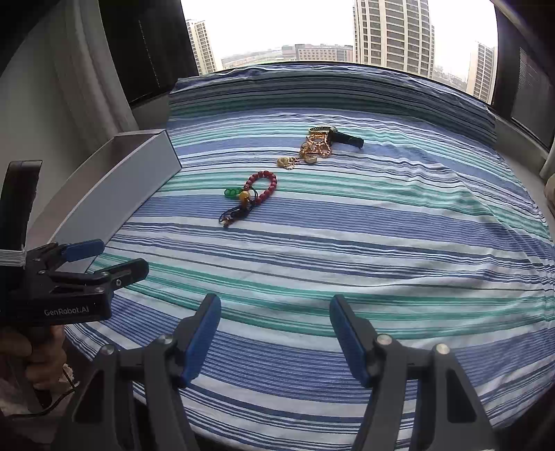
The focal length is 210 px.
> What's the range from the camera to the point at column 351, row 278?
[A] 22 cm
[B] 49 cm
[A] 22 cm
> What's the range from the camera to the point at column 393, row 191?
[A] 29 cm
[B] 50 cm
[A] 29 cm
> What's the range from the camera to the point at column 109, row 124?
[A] 34 cm
[B] 60 cm
[C] 108 cm
[D] 19 cm
[B] 60 cm
> What's the range from the camera to the point at column 105, row 255?
[A] 43 cm
[B] 29 cm
[B] 29 cm
